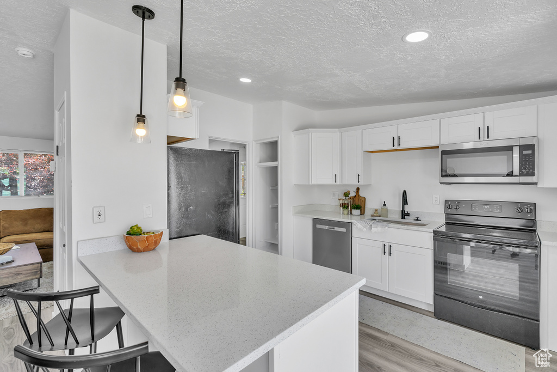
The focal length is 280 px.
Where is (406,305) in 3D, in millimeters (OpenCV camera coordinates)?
(1380, 1295, 2986)

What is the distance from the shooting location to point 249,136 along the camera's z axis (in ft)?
13.0

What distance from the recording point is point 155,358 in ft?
3.65

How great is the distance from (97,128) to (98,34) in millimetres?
626

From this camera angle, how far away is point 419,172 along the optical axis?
3367mm

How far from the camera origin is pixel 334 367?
1.23 metres

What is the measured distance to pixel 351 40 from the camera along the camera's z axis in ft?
6.50

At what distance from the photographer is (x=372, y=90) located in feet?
10.0

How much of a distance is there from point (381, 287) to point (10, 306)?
161 inches

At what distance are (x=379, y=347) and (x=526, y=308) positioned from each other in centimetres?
124

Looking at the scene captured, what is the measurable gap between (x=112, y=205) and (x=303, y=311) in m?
1.56

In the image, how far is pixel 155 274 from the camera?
1.41m

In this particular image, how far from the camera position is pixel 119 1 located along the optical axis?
162 centimetres

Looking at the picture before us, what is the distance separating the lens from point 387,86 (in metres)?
2.90

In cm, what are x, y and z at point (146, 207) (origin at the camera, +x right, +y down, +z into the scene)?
(-99, 16, 206)

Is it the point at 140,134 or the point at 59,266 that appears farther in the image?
the point at 59,266

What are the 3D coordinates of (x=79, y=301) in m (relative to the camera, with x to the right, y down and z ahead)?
(-1.27, 0.74, 1.77)

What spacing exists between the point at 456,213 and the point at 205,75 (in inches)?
121

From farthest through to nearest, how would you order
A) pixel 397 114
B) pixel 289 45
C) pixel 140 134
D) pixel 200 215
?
1. pixel 397 114
2. pixel 200 215
3. pixel 289 45
4. pixel 140 134

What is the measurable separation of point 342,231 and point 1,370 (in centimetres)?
319

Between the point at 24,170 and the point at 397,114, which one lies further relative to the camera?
the point at 24,170

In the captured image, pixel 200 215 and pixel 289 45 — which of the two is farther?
pixel 200 215

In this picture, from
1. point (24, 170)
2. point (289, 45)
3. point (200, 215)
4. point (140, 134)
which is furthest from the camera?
point (24, 170)
